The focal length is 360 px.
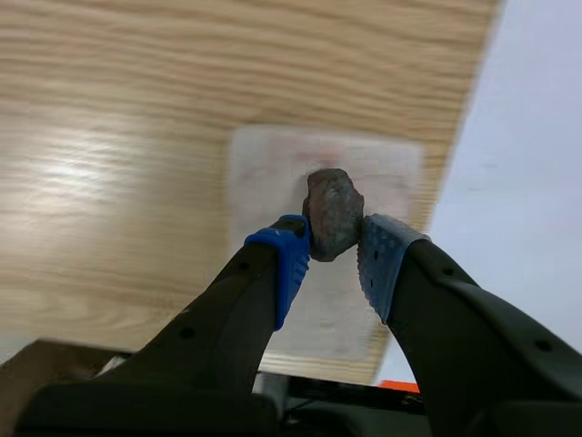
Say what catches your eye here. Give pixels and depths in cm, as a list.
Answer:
- mineral (333, 211): 12.7 cm

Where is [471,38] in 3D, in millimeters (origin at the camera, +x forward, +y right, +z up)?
(101, 51, 53)

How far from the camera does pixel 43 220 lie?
0.14m

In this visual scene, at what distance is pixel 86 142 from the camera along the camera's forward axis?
12.6 cm

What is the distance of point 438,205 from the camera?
0.13m

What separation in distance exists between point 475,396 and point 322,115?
8.8 cm

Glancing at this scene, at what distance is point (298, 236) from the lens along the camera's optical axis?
12.4 cm

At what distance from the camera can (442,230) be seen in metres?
0.13

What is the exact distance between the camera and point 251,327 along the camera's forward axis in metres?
0.10

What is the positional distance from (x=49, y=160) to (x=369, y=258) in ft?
0.40

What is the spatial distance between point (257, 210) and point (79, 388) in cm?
7.7

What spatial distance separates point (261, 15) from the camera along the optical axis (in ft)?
0.34

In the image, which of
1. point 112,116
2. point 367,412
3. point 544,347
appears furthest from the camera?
point 367,412

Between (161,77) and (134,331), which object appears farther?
(134,331)

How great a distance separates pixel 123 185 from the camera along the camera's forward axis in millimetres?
134

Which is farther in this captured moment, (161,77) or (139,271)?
(139,271)

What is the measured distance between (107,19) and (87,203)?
0.07m

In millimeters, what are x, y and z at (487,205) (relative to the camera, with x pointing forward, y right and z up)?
(127, 69, 7)
